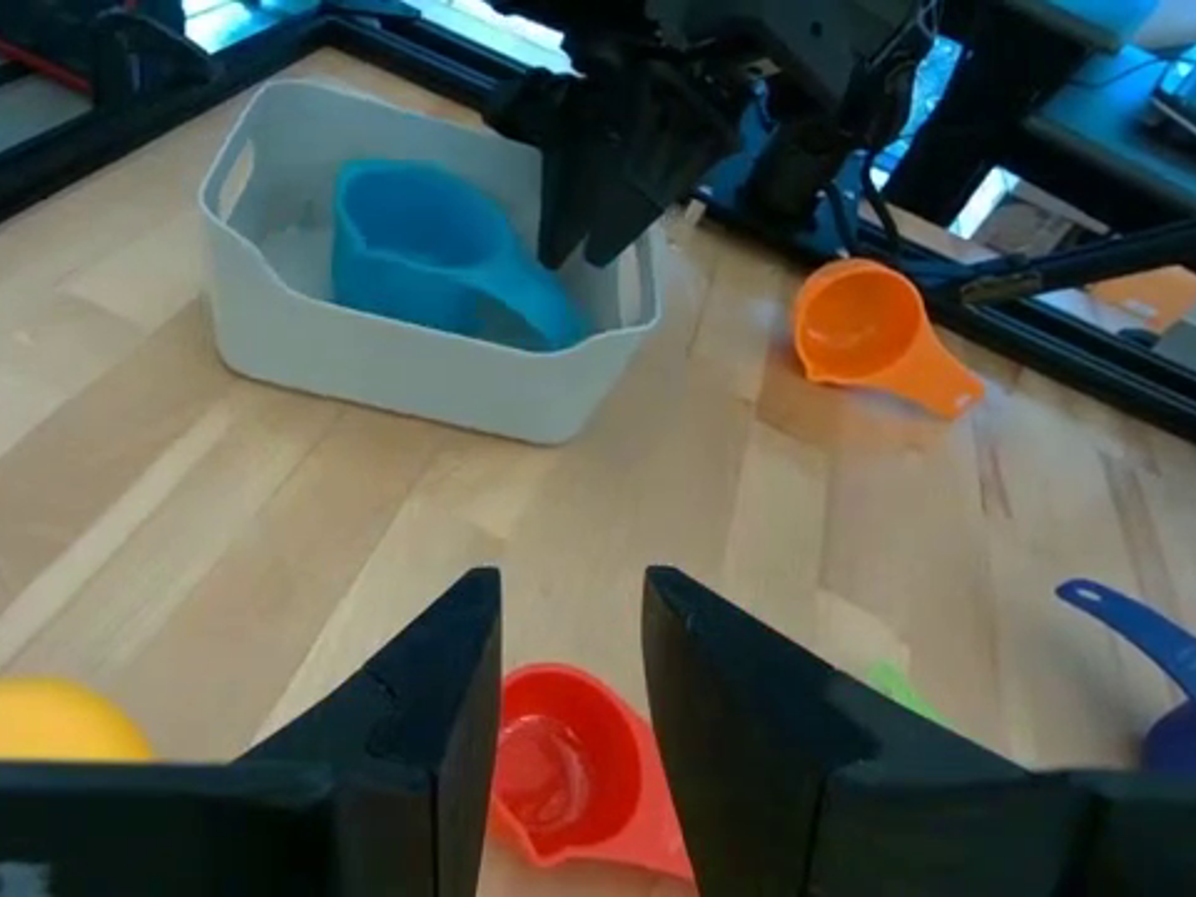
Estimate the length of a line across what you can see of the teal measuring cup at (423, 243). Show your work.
Real size ≈ 10.7 cm
Opposite edges: (333, 223), (554, 274)
Size in pixels = √((554 - 333)² + (274 - 223)²) = 227 px
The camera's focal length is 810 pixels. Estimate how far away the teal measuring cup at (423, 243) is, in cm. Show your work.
Distance from the camera = focal length × real size / size in pixels = 810 × 10.7 / 227 = 38.2 cm
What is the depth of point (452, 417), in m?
0.375
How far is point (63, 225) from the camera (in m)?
0.403
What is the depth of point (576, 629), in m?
0.326
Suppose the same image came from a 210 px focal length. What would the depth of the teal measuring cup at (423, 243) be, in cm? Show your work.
Distance from the camera = focal length × real size / size in pixels = 210 × 10.7 / 227 = 9.9 cm
